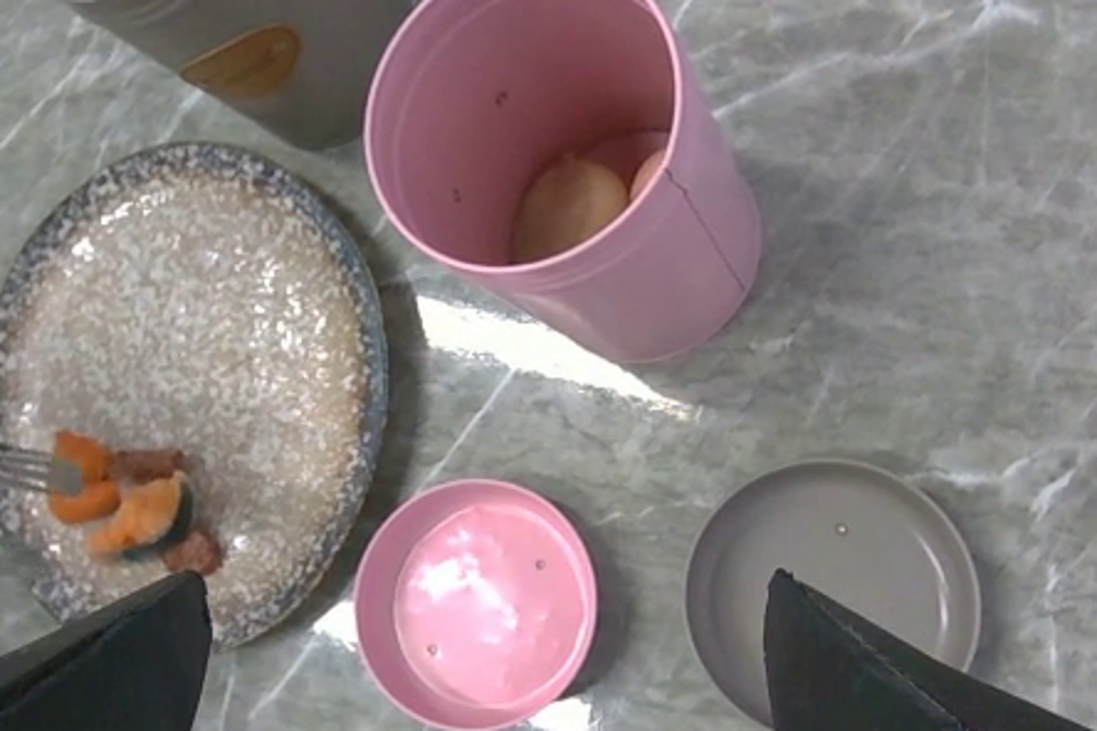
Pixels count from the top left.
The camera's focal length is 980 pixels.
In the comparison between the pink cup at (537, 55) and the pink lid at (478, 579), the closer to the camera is the pink cup.
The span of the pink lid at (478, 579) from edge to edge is 110 mm.
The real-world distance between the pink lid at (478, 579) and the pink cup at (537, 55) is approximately 226 mm.
